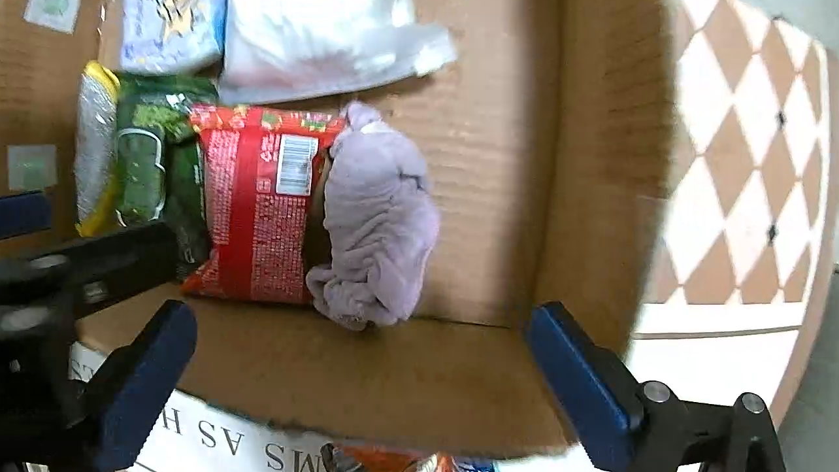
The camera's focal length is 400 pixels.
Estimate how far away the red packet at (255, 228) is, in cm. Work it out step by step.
Real size: about 10.0 cm
Edge pixels: (248, 301), (268, 108)
Apparent size = sqrt((268 - 248)^2 + (301 - 108)^2) = 194 px
Depth = focal length * real size / apparent size = 400 * 10.0 / 194 = 20.6 cm
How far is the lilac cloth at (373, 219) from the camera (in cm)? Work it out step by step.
Real size: about 5.1 cm
Edge pixels: (323, 210), (439, 232)
Apparent size = sqrt((439 - 323)^2 + (232 - 210)^2) = 118 px
Depth = focal length * real size / apparent size = 400 * 5.1 / 118 = 17.3 cm
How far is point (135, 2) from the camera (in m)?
0.188
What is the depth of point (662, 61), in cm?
9.3
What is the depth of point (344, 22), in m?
0.158
